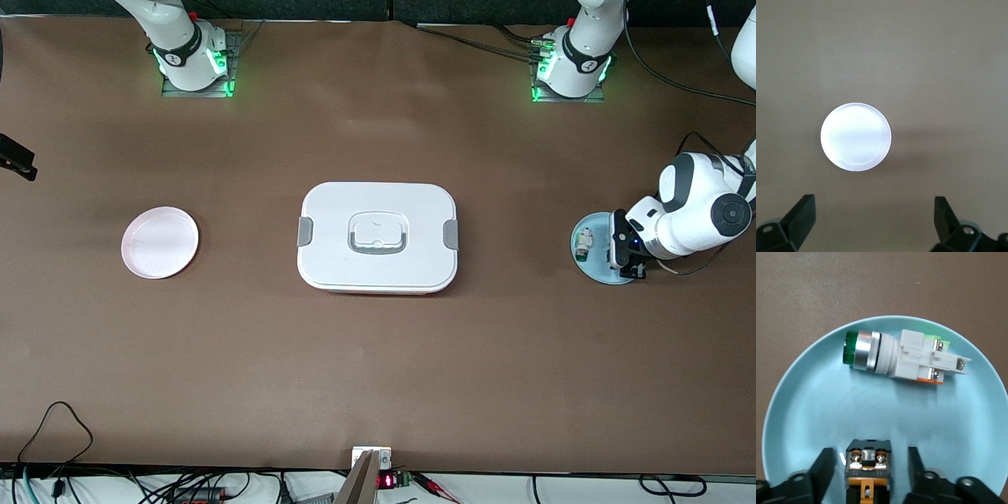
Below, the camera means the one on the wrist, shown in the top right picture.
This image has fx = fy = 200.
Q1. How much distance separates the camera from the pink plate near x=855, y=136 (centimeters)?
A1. ~55.4 cm

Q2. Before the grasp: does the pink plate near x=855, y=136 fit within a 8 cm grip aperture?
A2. no

